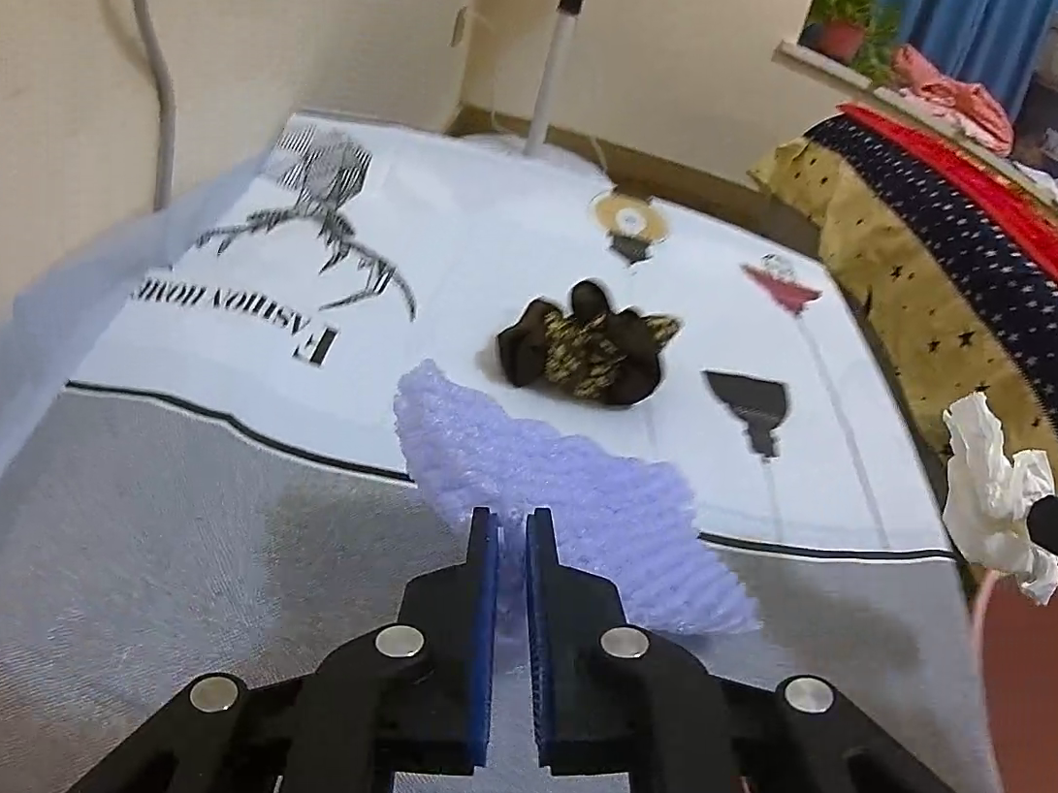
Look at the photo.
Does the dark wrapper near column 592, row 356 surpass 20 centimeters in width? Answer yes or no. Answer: No
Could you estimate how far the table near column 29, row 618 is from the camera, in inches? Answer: 5.8
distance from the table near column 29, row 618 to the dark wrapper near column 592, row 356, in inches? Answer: 10.7
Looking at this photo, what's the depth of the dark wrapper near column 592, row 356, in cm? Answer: 28.8
